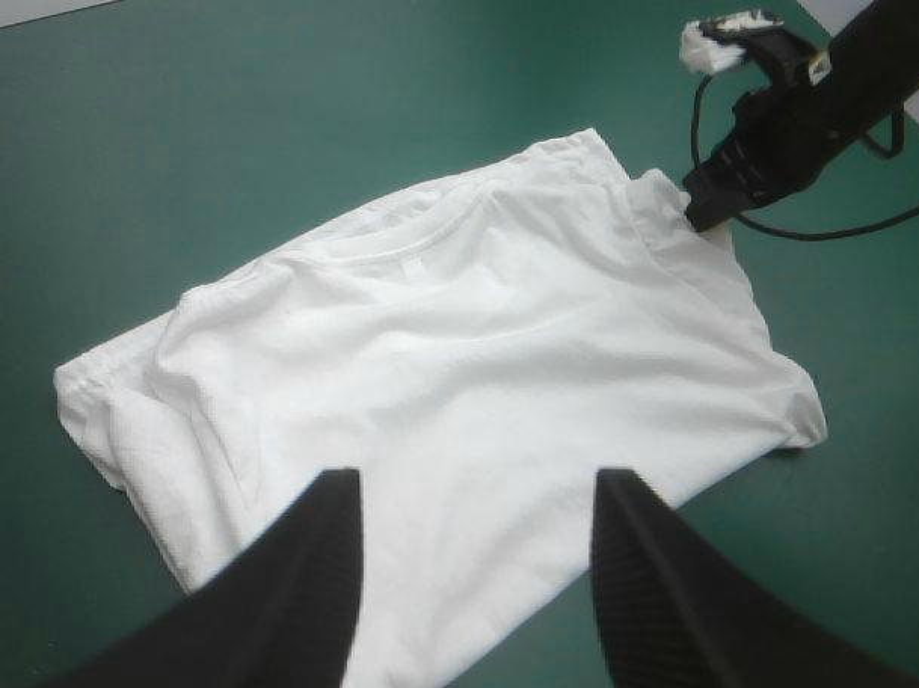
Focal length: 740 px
how far do the fingers have to go forward to get to the shirt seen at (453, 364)
Use millimetres.
~359 mm.
The shirt sideways from the fingers: how far in millimetres?
Left by 14 mm.
